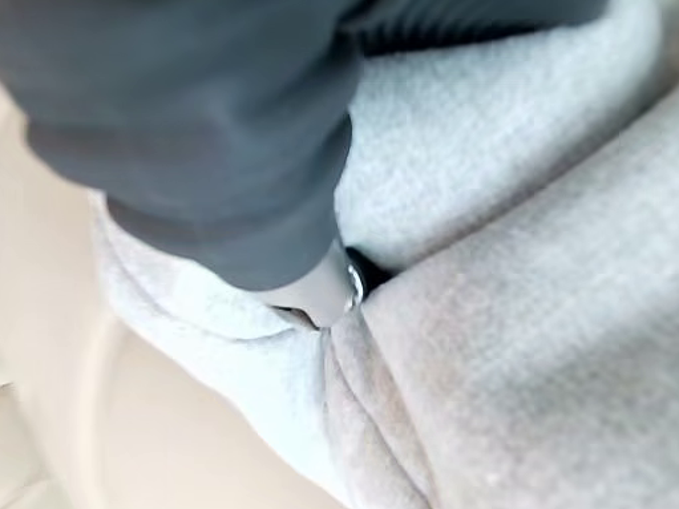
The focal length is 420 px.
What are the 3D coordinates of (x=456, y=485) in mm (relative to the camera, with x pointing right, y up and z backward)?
(26, -52, -92)

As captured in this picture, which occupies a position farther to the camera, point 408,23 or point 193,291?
point 193,291

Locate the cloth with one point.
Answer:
[602, 334]

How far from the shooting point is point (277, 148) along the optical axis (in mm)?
69

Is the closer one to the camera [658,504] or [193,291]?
[658,504]

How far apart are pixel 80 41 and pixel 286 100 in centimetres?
2.8

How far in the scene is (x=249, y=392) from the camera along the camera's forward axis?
11.4 centimetres

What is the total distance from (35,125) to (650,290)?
4.67 inches

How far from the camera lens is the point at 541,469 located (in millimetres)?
81

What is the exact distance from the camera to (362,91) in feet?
0.250

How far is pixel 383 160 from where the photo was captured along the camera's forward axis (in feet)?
0.250

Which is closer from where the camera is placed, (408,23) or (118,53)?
(118,53)

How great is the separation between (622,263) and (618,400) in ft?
0.093

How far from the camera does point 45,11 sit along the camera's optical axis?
1.73 inches

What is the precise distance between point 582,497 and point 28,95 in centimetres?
11.4

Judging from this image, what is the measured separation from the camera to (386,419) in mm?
105

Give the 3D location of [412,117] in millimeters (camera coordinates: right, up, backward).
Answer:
(13, 24, -74)

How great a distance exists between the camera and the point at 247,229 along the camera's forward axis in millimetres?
78
